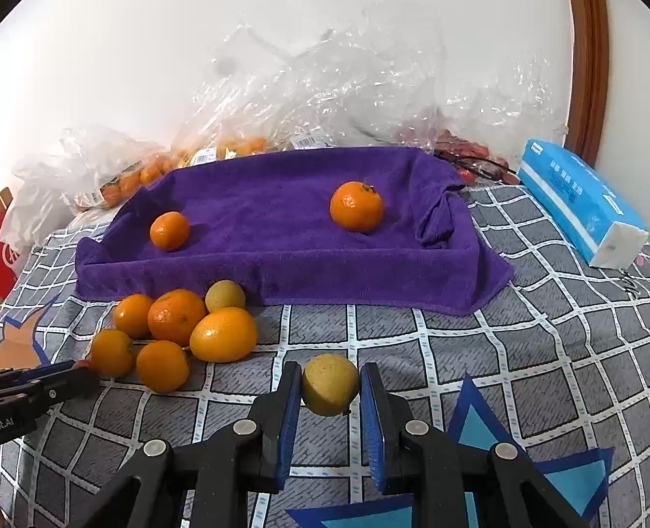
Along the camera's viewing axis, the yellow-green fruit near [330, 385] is 9.8 centimetres out.
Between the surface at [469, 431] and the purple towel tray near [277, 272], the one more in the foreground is the surface at [469, 431].
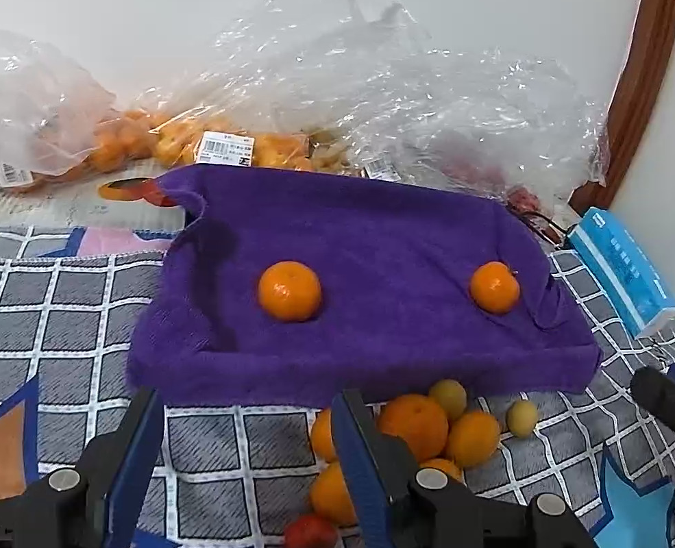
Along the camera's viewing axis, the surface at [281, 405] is 23.3 centimetres out.
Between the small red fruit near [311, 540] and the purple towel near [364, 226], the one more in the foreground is the small red fruit.
